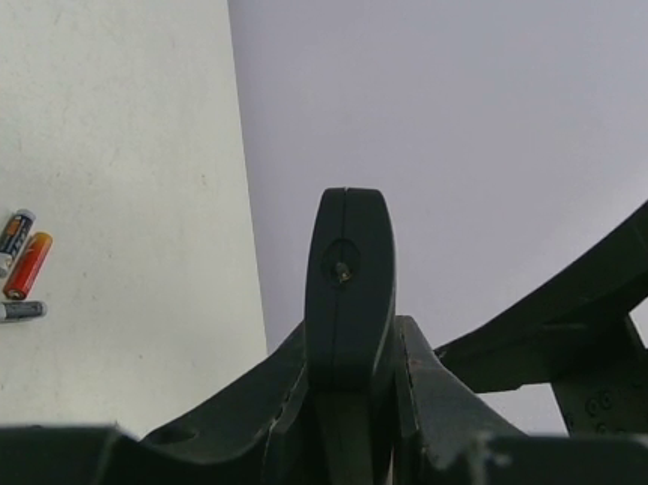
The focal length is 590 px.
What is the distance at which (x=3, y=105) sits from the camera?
337 mm

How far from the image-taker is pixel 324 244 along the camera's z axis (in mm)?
93

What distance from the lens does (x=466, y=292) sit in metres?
0.812

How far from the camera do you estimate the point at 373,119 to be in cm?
85.4

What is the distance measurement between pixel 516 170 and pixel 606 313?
0.661 metres

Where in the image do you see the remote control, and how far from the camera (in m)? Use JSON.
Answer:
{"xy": [351, 283], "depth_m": 0.089}

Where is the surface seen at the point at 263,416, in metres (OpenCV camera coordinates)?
(-0.008, 0.024, 0.082)

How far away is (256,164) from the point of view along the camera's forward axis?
0.876m

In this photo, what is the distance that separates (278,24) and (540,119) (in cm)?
40.6

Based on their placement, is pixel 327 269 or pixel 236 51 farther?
pixel 236 51

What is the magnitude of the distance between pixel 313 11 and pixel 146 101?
437mm

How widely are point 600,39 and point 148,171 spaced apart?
0.657m

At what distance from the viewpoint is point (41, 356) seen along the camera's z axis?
33.7 centimetres

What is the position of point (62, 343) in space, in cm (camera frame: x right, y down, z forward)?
(-15.1, 5.9, 35.8)

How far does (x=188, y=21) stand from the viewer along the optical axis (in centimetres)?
67.5

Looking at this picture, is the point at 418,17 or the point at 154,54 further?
the point at 418,17

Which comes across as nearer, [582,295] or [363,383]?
[363,383]

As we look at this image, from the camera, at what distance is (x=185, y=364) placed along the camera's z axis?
53.3 cm
